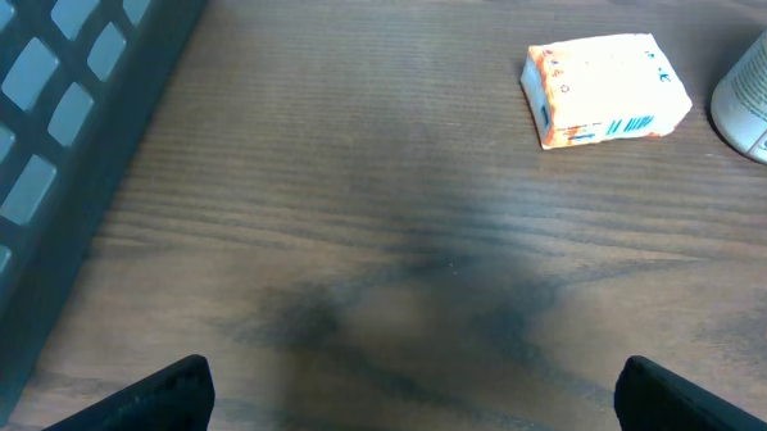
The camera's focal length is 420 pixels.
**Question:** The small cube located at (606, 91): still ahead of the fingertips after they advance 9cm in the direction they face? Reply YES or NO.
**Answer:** YES.

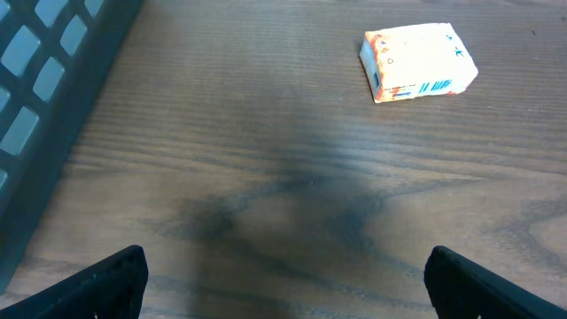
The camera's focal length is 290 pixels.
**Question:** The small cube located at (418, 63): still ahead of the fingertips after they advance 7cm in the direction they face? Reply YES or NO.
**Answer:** YES.

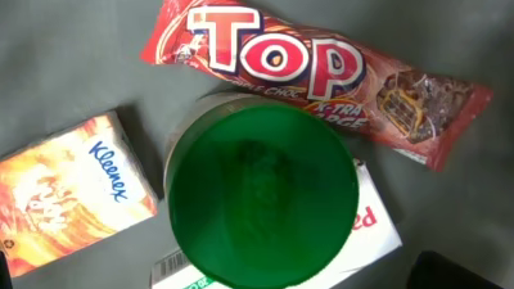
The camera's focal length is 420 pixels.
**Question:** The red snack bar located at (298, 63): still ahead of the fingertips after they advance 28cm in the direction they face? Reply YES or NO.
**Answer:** NO.

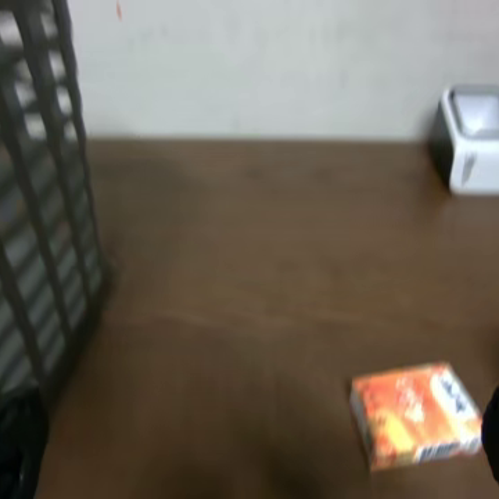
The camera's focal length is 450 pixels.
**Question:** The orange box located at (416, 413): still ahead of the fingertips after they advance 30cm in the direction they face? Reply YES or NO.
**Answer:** NO.

